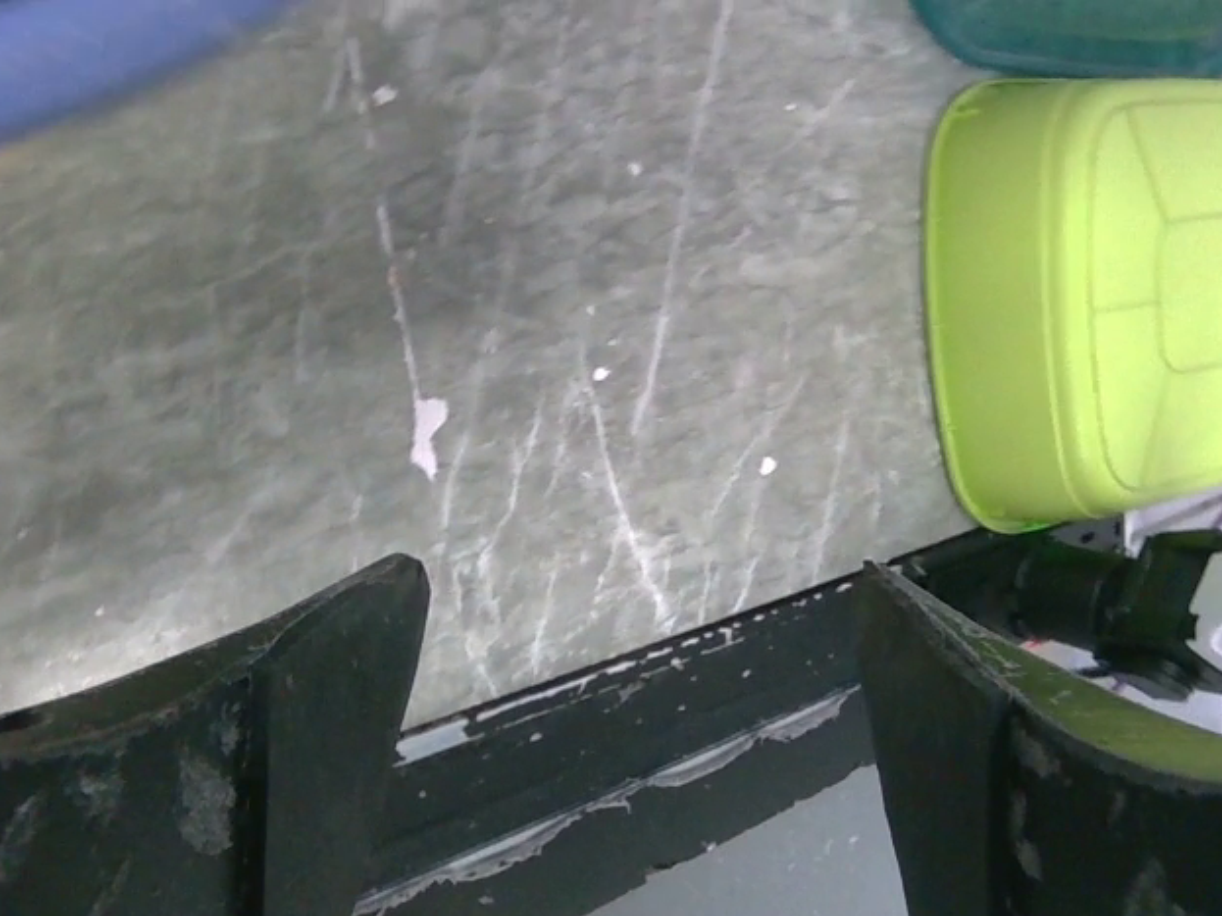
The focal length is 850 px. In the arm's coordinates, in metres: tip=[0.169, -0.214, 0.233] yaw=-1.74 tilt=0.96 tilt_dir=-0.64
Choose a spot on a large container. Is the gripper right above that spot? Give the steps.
Large container: pixel (1138, 259)
Spot straight below the gripper: (349, 485)
Gap right in the image ≈ 0.388 m
Gap up in the image ≈ 0.116 m
Image right, in the arm's axes = (cos(yaw), sin(yaw)) = (cos(-1.74), sin(-1.74)) = (-0.168, -0.986)
Image up, in the arm's axes = (-sin(yaw), cos(yaw)) = (0.986, -0.168)
Move = gap right × image right + gap up × image up = 0.388 × (-0.168, -0.986) + 0.116 × (0.986, -0.168) = (0.049, -0.402) m
Goal = tip + move = (0.169, -0.214) + (0.049, -0.402) = (0.218, -0.616) m
Distance to move = √(0.049² + (-0.402)²) = 0.405 m
Lined up (within 0.02 m)? 0.405 ≥ 0.02, so no
